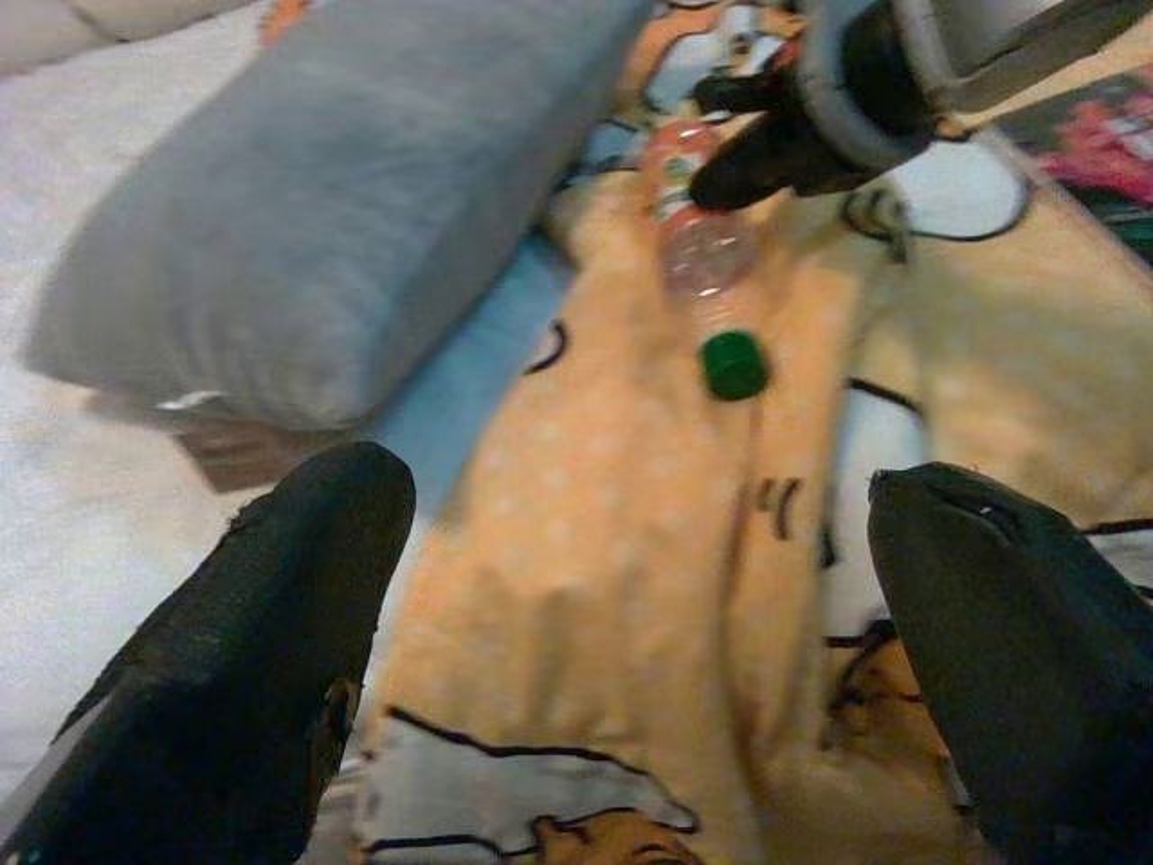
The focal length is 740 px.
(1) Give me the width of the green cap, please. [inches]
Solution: roughly 1.0 inches
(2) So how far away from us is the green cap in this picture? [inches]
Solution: roughly 12.6 inches
